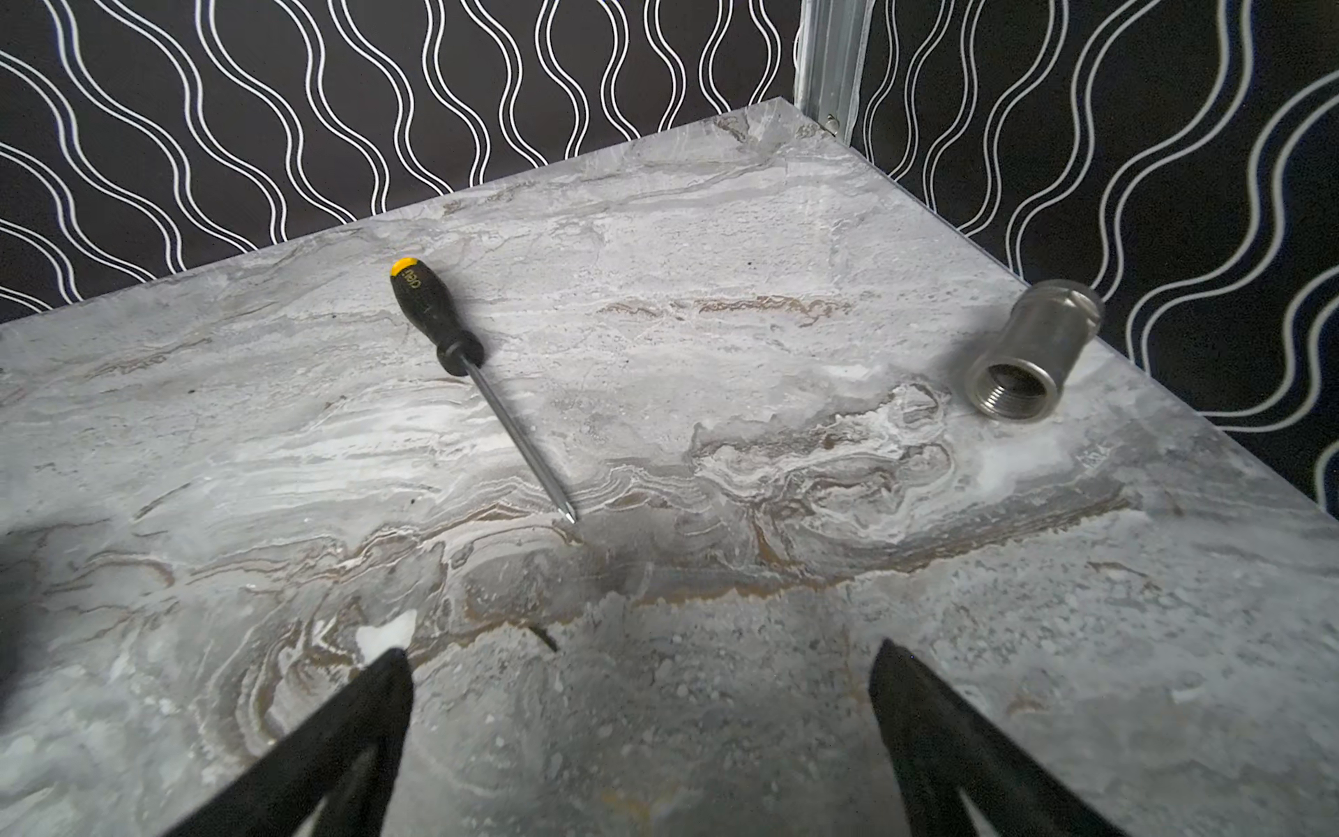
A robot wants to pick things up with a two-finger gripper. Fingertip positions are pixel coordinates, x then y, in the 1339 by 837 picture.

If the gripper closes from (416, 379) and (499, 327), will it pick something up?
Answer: Yes

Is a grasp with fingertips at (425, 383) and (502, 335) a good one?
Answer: Yes

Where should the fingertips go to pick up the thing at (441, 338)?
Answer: [[401, 371], [498, 313]]

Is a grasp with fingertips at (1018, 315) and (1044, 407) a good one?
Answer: No

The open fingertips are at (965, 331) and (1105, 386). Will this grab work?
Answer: Yes

